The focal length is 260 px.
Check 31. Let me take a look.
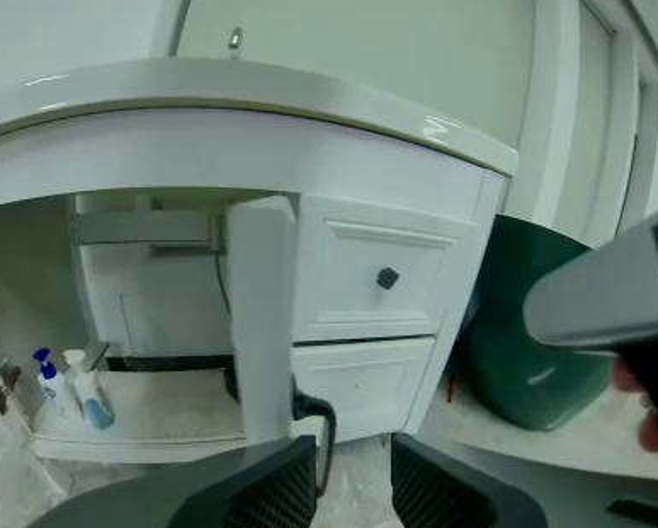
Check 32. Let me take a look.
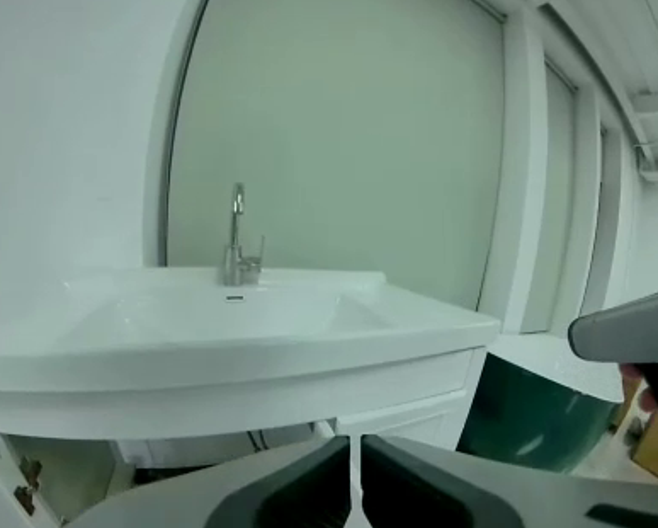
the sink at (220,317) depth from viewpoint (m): 0.621
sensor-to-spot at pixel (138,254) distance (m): 0.643
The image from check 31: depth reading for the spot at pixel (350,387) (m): 0.447
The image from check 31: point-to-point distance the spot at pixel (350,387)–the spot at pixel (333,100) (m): 0.458
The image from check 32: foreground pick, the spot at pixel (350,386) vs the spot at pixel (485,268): spot at pixel (350,386)
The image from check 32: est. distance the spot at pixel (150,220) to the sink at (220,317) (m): 0.380
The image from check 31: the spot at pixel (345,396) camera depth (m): 0.451
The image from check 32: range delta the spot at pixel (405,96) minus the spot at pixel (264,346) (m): 0.729
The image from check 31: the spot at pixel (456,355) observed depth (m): 0.889
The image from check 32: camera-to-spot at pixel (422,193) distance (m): 1.092
